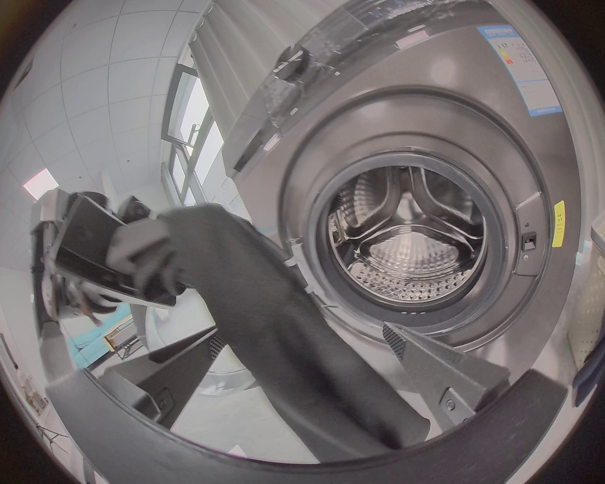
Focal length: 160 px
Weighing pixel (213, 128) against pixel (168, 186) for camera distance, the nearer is pixel (213, 128).
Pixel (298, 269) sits 35.3 centimeters from the camera.
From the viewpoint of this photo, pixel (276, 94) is 19.5 centimeters away.
